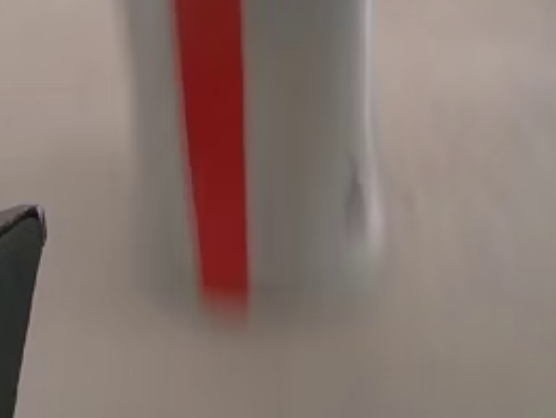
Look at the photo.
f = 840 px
Which is closer: the point at column 226, row 286, the point at column 331, row 45?
Answer:
The point at column 331, row 45
Does the point at column 495, row 242 lie farther from the camera than the point at column 329, row 131? Return a boolean.
Answer:
True
Depth estimate for the point at column 329, row 97, please.
Answer:
13.5 cm
From the camera's point of view, which is nearer: the point at column 435, row 126 or the point at column 337, row 323?
Answer:
The point at column 337, row 323
Using depth, how far is the point at column 495, row 242 from the point at column 435, row 126?
Answer:
3.7 cm
